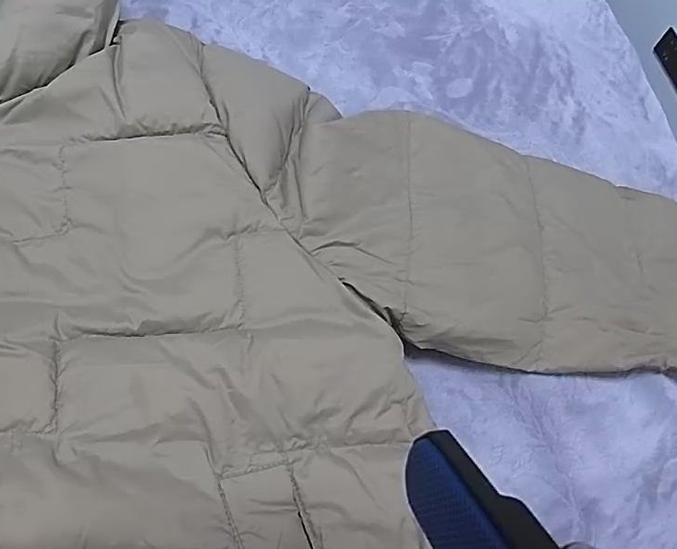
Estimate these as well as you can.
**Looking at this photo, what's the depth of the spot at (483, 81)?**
0.454 meters.

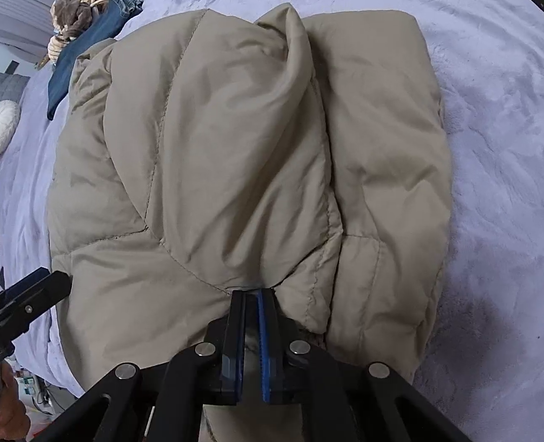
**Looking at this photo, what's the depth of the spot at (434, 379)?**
0.108 meters.

